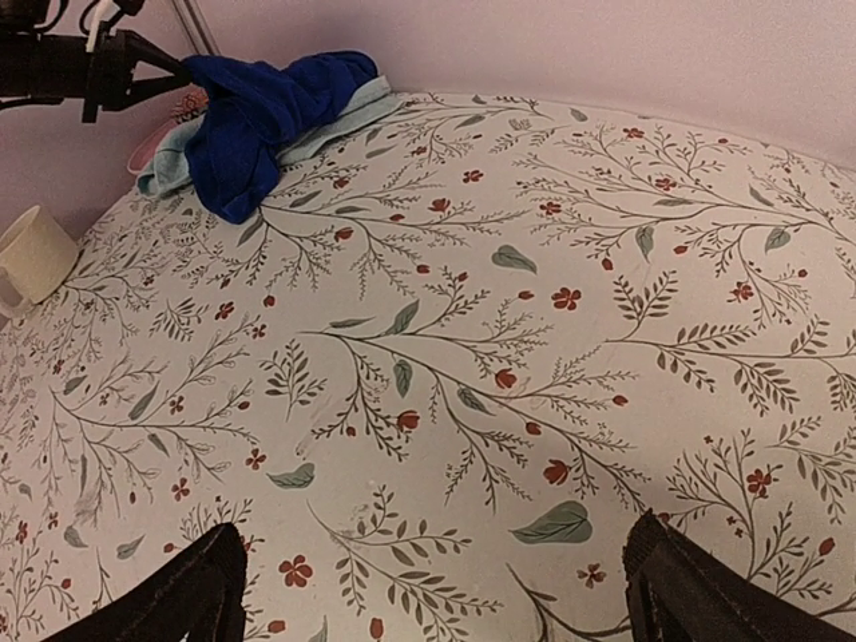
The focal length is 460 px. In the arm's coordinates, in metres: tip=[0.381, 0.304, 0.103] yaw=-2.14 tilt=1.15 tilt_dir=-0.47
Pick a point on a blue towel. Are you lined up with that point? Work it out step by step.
Blue towel: at (262, 106)
Where the gripper would land if it went straight down: (487, 590)
Error right in the picture ~ -0.162 m
Error up in the picture ~ 0.377 m
Picture right, in the arm's axes = (cos(yaw), sin(yaw)) = (cos(-2.14), sin(-2.14)) = (-0.539, -0.842)
Picture up, in the arm's axes = (-sin(yaw), cos(yaw)) = (0.842, -0.539)
Move = error right * picture right + error up * picture up = -0.162 * (-0.539, -0.842) + 0.377 * (0.842, -0.539) = (0.405, -0.067) m
New position = tip + move = (0.381, 0.304) + (0.405, -0.067) = (0.786, 0.237) m
Length of the move = sqrt(0.405**2 + (-0.067)**2) = 0.411 m
Lined up (within 0.02 m)? 0.411 >= 0.02, so no
